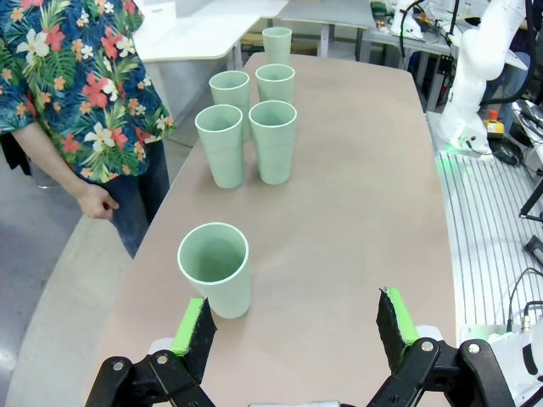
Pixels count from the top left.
Would you say the point at (318,234) or the point at (302,110) is farther from the camera? Answer: The point at (302,110)
Would you say the point at (261,347) or the point at (243,16) is farther from the camera? Answer: The point at (243,16)
Would you say the point at (67,163) or the point at (85,313) is farther from the camera? Answer: The point at (85,313)
